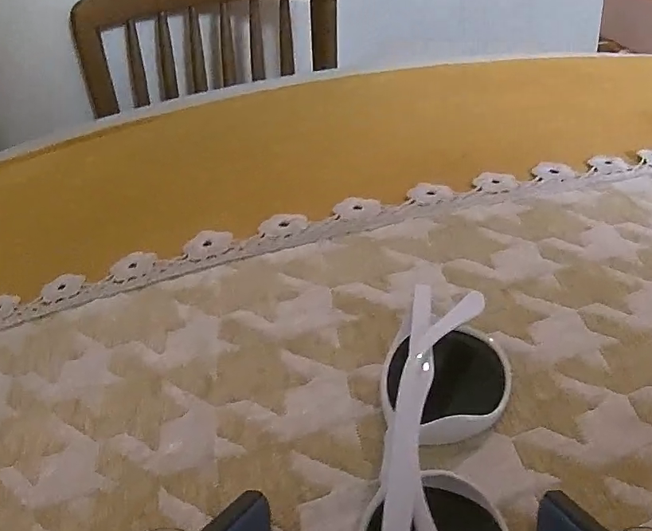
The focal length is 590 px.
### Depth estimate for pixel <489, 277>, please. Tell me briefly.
Close to 232 mm.

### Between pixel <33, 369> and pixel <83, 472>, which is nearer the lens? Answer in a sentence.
Pixel <83, 472> is nearer the lens.

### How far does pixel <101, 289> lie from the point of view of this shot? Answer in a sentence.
It's 250 mm away.

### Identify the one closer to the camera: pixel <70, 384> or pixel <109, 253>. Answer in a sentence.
Pixel <70, 384> sits closer.

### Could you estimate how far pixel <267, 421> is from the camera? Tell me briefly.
About 187 mm.

